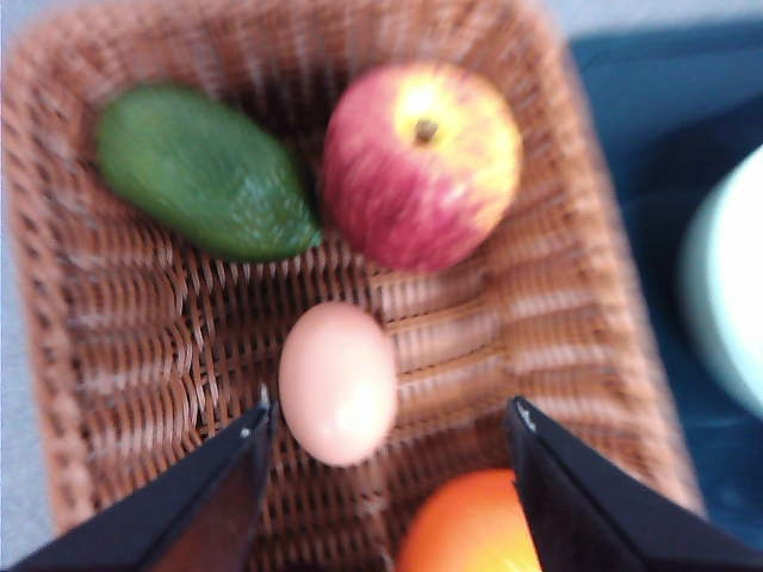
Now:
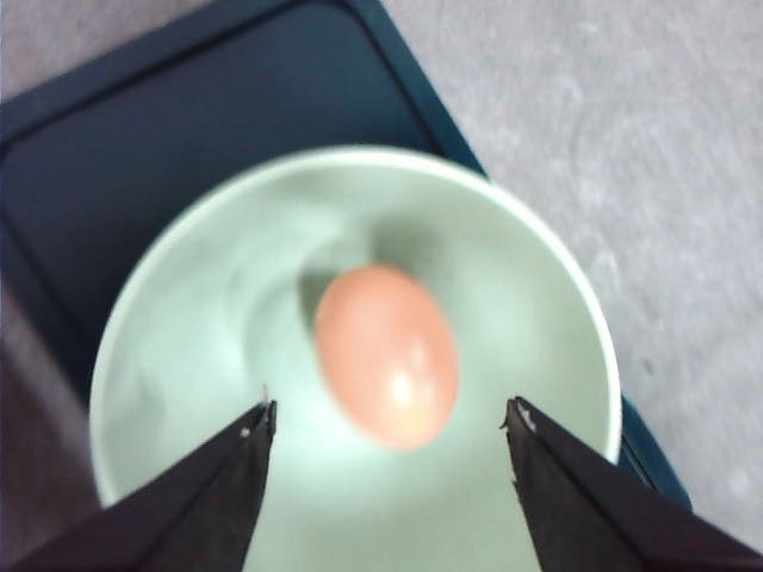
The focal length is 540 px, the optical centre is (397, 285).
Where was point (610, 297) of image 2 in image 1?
out of view
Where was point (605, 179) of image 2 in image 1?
out of view
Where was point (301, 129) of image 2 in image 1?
out of view
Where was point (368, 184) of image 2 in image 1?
out of view
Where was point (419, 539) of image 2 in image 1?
out of view
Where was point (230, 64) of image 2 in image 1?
[742, 67]
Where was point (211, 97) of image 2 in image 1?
[725, 83]
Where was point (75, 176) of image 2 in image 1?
[632, 102]
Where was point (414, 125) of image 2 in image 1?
out of view
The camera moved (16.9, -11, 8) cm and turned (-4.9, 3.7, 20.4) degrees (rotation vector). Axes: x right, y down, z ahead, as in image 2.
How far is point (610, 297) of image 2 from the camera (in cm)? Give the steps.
Match in image 1: out of view, so can't triangulate
Depth by eye ≈ 22.1 cm
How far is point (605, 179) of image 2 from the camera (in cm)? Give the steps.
Match in image 1: out of view, so can't triangulate
Depth by eye ≈ 22.5 cm
